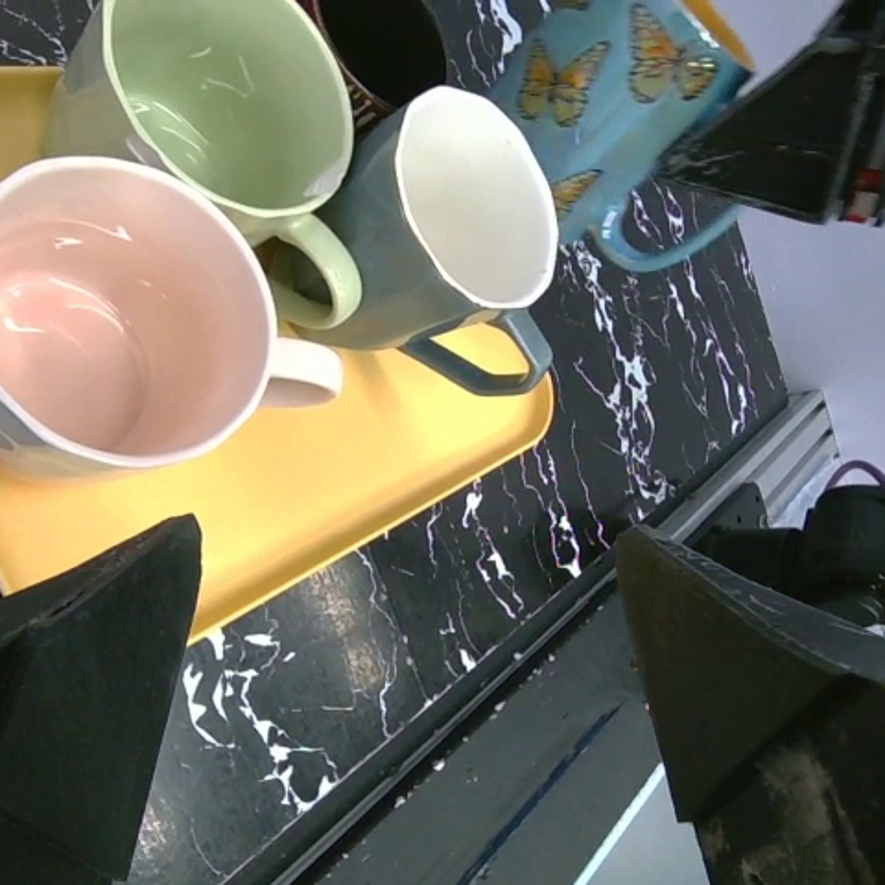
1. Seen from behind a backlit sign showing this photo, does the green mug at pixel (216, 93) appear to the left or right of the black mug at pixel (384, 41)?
right
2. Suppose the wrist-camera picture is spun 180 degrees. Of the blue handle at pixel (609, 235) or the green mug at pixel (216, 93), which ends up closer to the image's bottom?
the green mug
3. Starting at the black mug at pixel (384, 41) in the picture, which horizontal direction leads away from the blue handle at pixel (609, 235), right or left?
left
